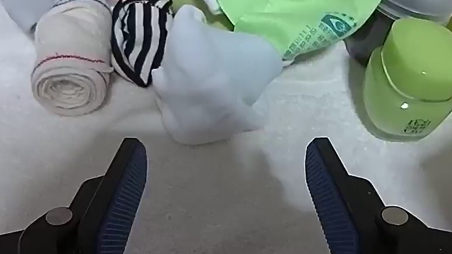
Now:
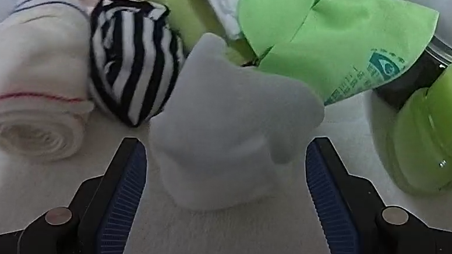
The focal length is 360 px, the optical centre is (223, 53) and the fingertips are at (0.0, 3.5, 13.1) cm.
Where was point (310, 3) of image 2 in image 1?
out of view
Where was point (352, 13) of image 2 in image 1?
out of view
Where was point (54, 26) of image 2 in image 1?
[84, 14]
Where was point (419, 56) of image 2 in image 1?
[370, 15]
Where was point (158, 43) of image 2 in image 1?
[162, 25]
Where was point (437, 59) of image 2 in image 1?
[392, 18]
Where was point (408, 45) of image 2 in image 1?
[358, 7]
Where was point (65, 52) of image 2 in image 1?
[93, 32]
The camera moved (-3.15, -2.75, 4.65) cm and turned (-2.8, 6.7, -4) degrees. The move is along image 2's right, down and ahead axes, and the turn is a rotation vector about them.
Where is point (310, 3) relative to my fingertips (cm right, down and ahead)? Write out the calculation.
In image 1: out of view, so can't triangulate
Estimated depth ≈ 16.1 cm
Right of the camera = (x - centre x) · depth / focal length = (310 - 223) · 16.1 / 360 = 3.9 cm
Down from the camera = (y - centre y) · depth / focal length = (3 - 53) · 16.1 / 360 = -2.2 cm
Offset = (right, down, depth) - fingertips = (3.9, -2.2, 16.1) - (0.0, 3.5, 13.1) = (3.9, -5.7, 3.0) cm
Is that point where the fingertips would close? no
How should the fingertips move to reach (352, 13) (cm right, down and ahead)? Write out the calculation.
In image 1: out of view, so can't triangulate
Estimated depth ≈ 16.1 cm
Right of the camera ≈ 6.1 cm
Down from the camera ≈ -1.9 cm
Offset = (right, down, depth) - fingertips = (6.1, -1.9, 16.1) - (0.0, 3.5, 13.1) = (6.1, -5.4, 3.0) cm
Is that point where the fingertips would close? no
